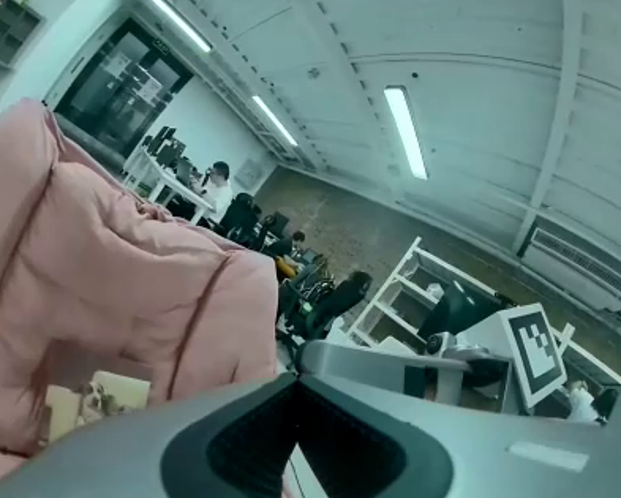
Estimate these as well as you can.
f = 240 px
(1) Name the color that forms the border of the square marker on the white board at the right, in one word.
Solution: Black
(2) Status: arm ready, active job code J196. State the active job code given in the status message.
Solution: The active job code is J196.
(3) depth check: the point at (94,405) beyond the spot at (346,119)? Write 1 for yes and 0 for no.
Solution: 0
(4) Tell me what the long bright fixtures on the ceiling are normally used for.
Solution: They are normally used to light up a room.
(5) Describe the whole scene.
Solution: This is a tilted, wide-angle view of an office or workshop, with a gripper in the foreground and a large pink padded item on the left. People are sitting at desks further back, near black office chairs. Long lights run along the pale ceiling, and a white shelf frame and a board with a black and white marker are on the right.
